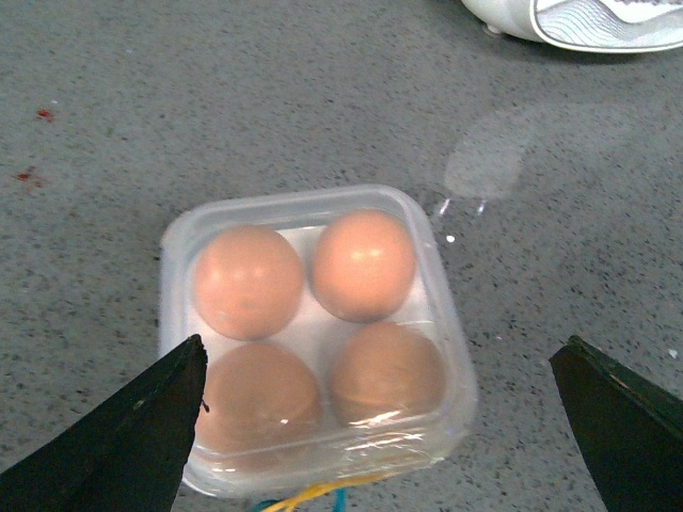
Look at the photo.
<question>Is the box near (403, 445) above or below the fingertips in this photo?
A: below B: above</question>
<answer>A</answer>
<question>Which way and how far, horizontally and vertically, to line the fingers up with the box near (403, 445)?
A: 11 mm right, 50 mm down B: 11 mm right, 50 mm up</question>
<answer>A</answer>
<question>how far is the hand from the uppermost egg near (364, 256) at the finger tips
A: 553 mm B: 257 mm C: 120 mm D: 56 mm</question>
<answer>D</answer>
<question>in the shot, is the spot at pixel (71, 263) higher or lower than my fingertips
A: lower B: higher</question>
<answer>B</answer>
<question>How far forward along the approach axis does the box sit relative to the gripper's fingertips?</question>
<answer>12 mm</answer>
